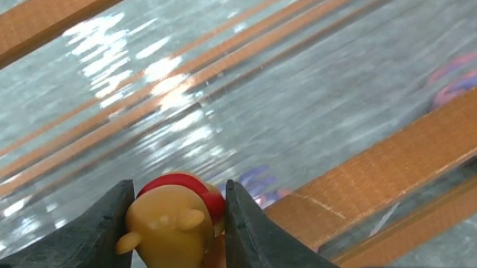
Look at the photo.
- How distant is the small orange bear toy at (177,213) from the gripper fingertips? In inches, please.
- That's about 0.9 inches.
